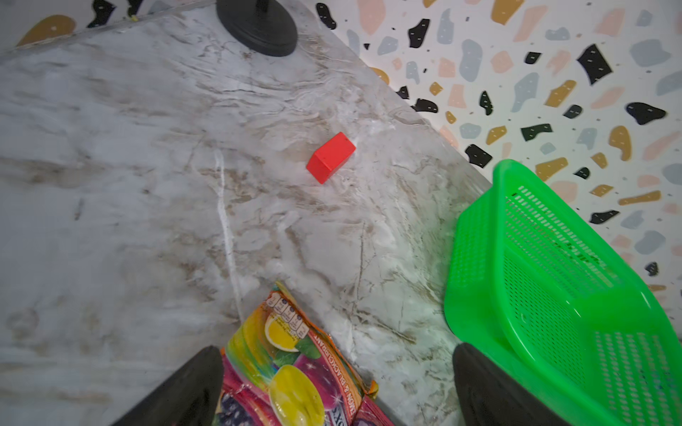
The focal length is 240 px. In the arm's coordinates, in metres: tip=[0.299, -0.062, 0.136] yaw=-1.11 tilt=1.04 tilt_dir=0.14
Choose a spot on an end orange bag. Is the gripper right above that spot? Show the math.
End orange bag: pixel (288, 387)
Going straight down, the gripper lands at: (272, 358)
Gap right in the image ≈ 0.014 m
Gap up in the image ≈ -0.017 m
Image right, in the arm's axes = (cos(yaw), sin(yaw)) = (cos(-1.11), sin(-1.11)) = (0.445, -0.896)
Image up, in the arm's axes = (-sin(yaw), cos(yaw)) = (0.896, 0.445)
Move = gap right × image right + gap up × image up = 0.014 × (0.445, -0.896) + (-0.017) × (0.896, 0.445) = (-0.009, -0.020) m
Target = tip + move = (0.299, -0.062) + (-0.009, -0.020) = (0.290, -0.082) m
Length of the move = √((-0.009)² + (-0.020)²) = 0.022 m
Lined up (within 0.02 m)? 0.022 ≥ 0.02, so no
